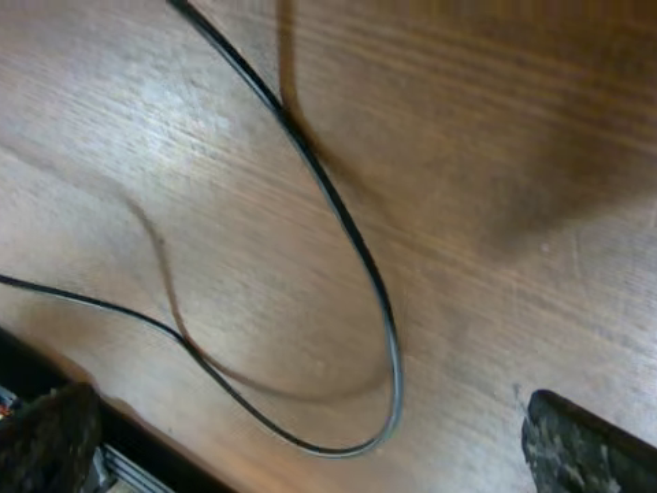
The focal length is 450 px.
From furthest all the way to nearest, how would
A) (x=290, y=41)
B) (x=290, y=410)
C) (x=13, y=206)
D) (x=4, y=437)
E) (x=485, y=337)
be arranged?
1. (x=13, y=206)
2. (x=290, y=410)
3. (x=485, y=337)
4. (x=290, y=41)
5. (x=4, y=437)

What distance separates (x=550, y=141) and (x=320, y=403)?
0.138 meters

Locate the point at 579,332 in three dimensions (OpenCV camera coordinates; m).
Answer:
(0.064, 0.022, 0.115)

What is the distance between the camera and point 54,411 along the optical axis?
78 millimetres

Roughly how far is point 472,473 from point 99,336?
0.218m

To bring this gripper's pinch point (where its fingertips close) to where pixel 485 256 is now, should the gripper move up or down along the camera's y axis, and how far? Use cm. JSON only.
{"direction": "up", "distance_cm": 3.2}

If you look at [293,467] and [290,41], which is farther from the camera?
[293,467]

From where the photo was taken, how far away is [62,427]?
7.9 centimetres

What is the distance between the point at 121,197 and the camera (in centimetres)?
17.8

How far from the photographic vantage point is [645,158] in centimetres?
8.8

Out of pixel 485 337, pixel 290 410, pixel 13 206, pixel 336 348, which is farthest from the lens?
pixel 13 206

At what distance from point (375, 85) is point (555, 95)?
38 millimetres

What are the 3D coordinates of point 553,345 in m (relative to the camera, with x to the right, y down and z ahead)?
(0.060, 0.027, 0.121)

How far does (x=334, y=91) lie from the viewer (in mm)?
111

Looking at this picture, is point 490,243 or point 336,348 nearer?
point 490,243

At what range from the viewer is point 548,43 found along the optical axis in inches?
3.37

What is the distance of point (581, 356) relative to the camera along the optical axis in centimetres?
11.8

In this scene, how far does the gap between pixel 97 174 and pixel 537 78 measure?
0.529 feet

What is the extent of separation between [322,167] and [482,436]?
106mm

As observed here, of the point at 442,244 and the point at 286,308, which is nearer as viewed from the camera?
the point at 442,244

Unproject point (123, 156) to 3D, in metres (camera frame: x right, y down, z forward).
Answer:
(-0.076, -0.033, 0.163)

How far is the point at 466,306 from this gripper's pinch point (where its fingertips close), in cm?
5.6

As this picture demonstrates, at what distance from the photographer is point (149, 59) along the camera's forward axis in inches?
5.22

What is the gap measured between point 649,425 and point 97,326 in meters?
0.260

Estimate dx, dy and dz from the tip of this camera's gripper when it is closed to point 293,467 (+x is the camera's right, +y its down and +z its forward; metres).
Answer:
(-0.015, 0.082, 0.138)

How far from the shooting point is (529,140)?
9.6 centimetres

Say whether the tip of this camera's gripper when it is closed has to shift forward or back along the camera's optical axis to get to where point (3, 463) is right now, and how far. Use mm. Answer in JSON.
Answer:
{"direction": "back", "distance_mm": 30}
